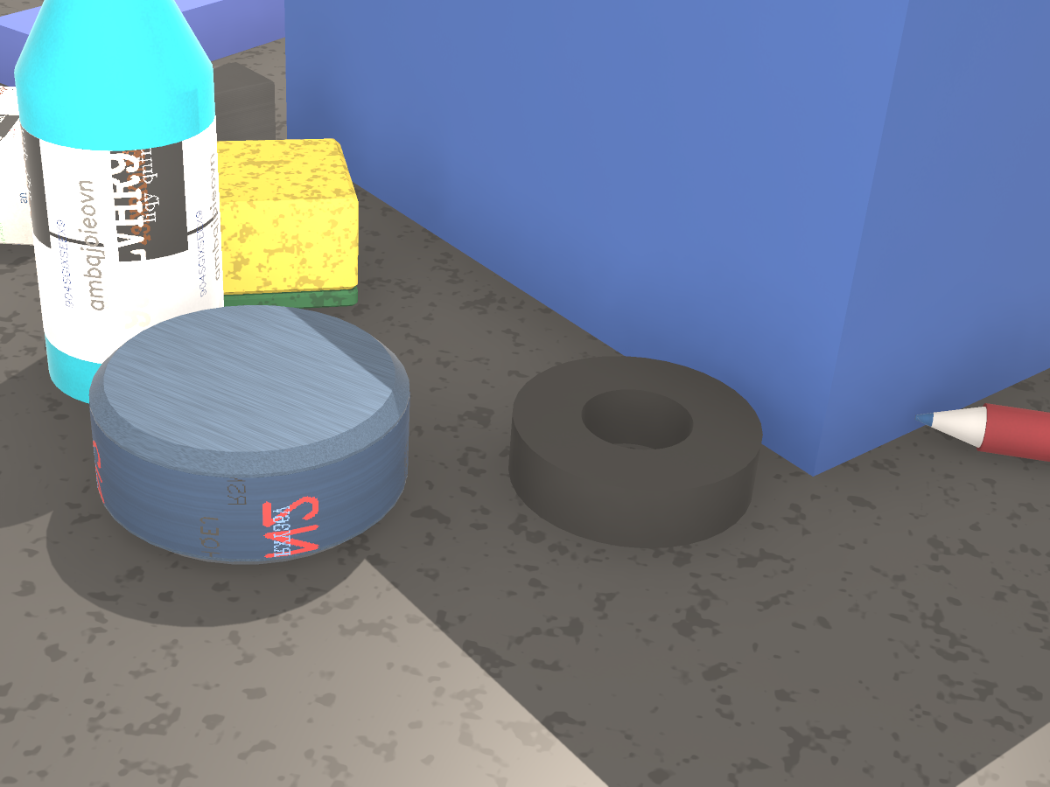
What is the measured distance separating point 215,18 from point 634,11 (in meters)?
0.322

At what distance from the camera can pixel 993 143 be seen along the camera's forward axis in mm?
417

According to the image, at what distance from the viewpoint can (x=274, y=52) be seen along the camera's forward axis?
0.725 metres

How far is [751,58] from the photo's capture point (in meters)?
0.410

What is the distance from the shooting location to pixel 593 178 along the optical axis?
0.478m

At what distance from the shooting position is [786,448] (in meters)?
0.442

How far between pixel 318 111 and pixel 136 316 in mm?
200

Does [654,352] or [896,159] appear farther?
[654,352]

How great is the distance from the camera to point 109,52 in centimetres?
39.4

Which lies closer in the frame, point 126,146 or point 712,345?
point 126,146

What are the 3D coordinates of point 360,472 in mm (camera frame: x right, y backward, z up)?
(-42, -381, -20)

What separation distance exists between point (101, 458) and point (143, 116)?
93 millimetres

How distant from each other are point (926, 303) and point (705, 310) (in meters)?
0.065

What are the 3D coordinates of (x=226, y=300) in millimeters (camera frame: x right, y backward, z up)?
(-100, -495, 31)

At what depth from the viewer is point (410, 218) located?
1.874 feet

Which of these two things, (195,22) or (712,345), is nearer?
(712,345)

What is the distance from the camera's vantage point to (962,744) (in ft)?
1.131

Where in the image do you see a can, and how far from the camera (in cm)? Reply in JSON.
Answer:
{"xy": [250, 433], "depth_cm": 37.3}
